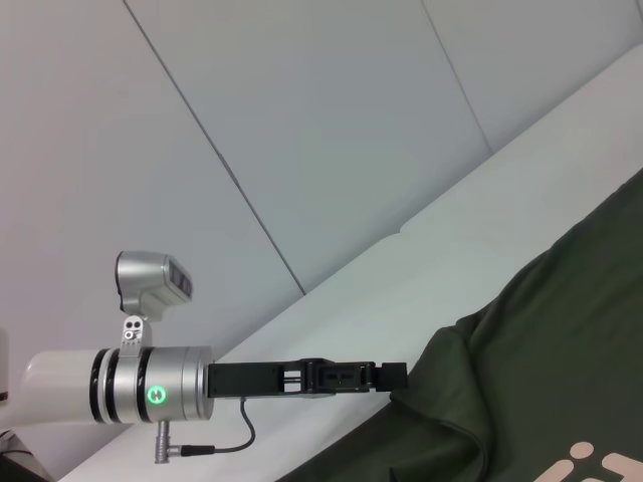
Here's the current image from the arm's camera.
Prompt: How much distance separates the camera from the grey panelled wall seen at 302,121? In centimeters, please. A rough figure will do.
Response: Around 85 centimeters

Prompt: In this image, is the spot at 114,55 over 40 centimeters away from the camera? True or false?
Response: True

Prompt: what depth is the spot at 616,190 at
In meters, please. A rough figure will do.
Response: Around 0.61 meters

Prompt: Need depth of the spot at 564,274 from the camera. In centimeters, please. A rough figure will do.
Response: Around 54 centimeters

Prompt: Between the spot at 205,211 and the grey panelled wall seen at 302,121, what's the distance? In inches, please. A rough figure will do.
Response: Around 7 inches

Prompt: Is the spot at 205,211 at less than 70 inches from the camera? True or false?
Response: True

